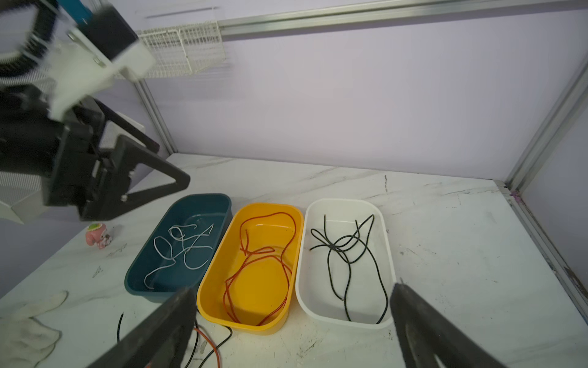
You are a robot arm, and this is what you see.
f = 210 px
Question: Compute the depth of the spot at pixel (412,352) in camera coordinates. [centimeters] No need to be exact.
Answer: Measured from the camera, the spot at pixel (412,352) is 8 centimeters away.

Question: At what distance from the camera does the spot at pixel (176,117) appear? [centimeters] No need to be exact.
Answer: Along the camera's viewing axis, the spot at pixel (176,117) is 81 centimeters out.

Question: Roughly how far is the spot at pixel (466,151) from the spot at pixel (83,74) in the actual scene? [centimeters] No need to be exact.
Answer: distance from the spot at pixel (466,151) to the spot at pixel (83,74) is roughly 76 centimeters

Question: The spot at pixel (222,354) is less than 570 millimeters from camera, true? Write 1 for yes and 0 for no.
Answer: 1

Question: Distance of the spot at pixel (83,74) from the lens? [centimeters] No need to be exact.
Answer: From the lens, the spot at pixel (83,74) is about 16 centimeters away.

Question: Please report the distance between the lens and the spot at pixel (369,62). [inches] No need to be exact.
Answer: In camera coordinates, the spot at pixel (369,62) has a depth of 20 inches.

